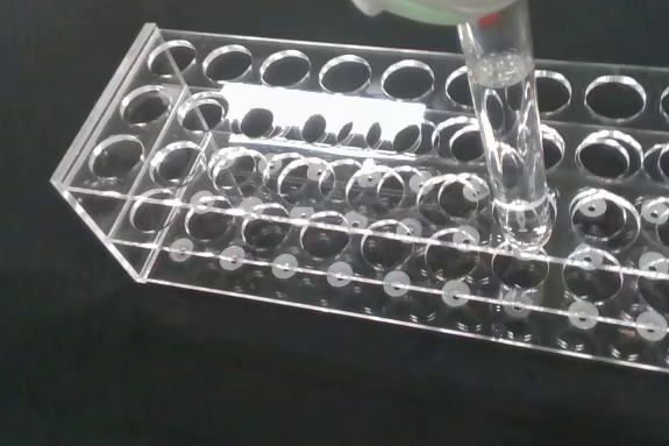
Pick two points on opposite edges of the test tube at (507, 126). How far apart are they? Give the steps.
Real size ≈ 1.7 cm
Edges: (479, 130), (539, 122)
Size in the image = √((539 − 479)² + (130 − 122)²) = 61 px
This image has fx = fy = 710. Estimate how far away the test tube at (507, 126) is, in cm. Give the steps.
Depth = focal length × real size ÷ size in the image = 710 × 1.7 ÷ 61 = 19.8 cm
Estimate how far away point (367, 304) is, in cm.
28.0
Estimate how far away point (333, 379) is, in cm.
26.4
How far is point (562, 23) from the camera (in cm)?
35.3
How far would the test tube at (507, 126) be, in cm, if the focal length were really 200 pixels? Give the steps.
Depth = focal length × real size ÷ size in the image = 200 × 1.7 ÷ 61 = 5.6 cm
